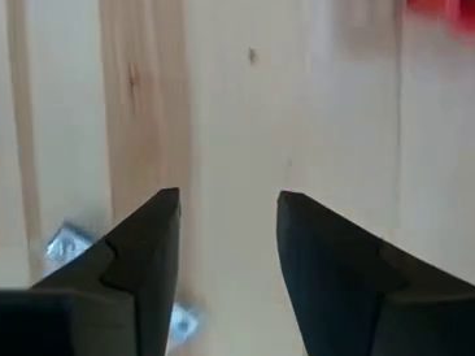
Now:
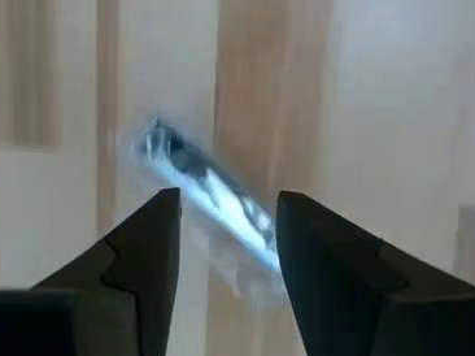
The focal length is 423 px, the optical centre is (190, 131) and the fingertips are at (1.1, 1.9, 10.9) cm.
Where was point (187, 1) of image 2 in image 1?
[83, 133]
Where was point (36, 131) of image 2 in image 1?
out of view
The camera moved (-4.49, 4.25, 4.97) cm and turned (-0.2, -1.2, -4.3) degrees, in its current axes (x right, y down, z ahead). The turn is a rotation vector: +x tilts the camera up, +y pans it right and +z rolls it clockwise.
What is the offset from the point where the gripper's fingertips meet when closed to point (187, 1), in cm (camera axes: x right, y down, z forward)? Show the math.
In image 1: (83, 133)
Lens distortion: small
With the camera's turn undone = (83, 133) rotated by (0.2, 1.2, 4.3) degrees = (93, 124)
Parallax in y = 124 − 1 = 123 px
Pixels from centre = 124 − 131 = -7 px
Depth = (focal length × move down − pixels from centre × move ahead) ÷ parallax = (423 × 4.25 − (-7) × 4.97) ÷ 123 = (1797.75 − (-34.79)) ÷ 123 = 1832.54 ÷ 123 = 14.9 cm
Right of the camera = (x − centre x) × depth ÷ focal length = (187 − 190) × 14.9 ÷ 423 = -0.1 cm
Down from the camera = (y − centre y) × depth ÷ focal length = (1 − 131) × 14.9 ÷ 423 = -4.6 cm
Offset = (right, down, depth) − fingertips = (-0.1, -4.6, 14.9) − (1.1, 1.9, 10.9) = (-1.2, -6.5, 4.0) cm
Is that point where the fingertips would close? no
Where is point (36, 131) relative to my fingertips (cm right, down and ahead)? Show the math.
In image 1: out of view, so can't triangulate
Depth by eye ≈ 16.0 cm
Right of the camera = (x − centre x) × depth ÷ focal length = (36 − 190) × 16.0 ÷ 423 = -5.8 cm
Down from the camera = (y − centre y) × depth ÷ focal length = (131 − 131) × 16.0 ÷ 423 = 0.0 cm
Offset = (right, down, depth) − fingertips = (-5.8, 0.0, 16.0) − (1.1, 1.9, 10.9) = (-6.9, -1.9, 5.1) cm
Is that point where the fingertips would close? no
